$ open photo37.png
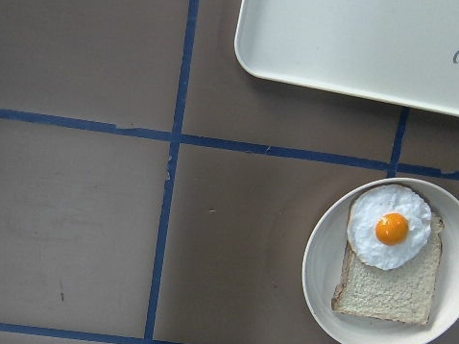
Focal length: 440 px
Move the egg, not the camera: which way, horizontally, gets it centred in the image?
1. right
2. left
2
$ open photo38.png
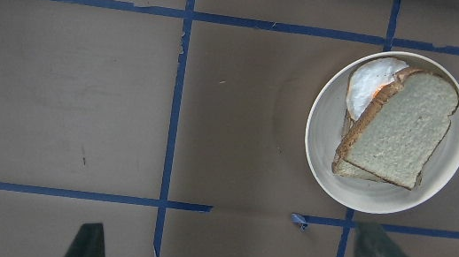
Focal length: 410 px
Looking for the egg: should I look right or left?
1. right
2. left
1
